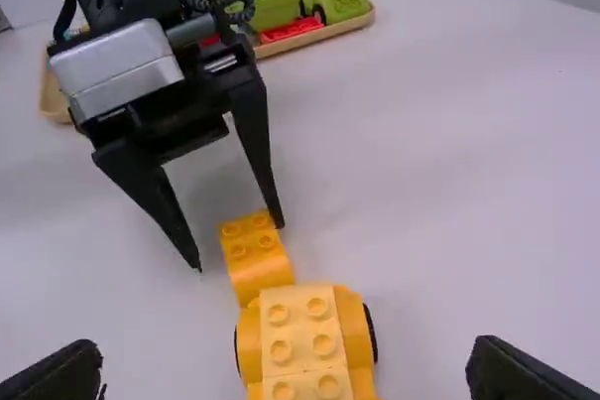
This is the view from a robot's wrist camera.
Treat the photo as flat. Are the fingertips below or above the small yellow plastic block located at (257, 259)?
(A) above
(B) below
B
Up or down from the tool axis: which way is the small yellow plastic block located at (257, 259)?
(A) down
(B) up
A
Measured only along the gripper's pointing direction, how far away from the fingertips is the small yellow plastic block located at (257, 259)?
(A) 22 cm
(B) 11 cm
B
